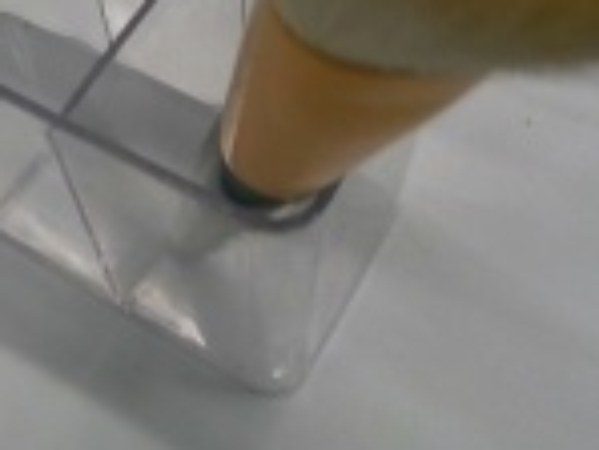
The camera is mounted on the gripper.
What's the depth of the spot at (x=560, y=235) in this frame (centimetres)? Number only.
21.8
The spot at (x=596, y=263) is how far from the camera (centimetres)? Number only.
21.6
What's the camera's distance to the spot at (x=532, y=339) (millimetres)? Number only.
207
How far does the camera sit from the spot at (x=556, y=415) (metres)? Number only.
0.201
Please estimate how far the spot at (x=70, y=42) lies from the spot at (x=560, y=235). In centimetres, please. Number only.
13.0
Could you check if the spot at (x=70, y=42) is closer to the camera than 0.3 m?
yes
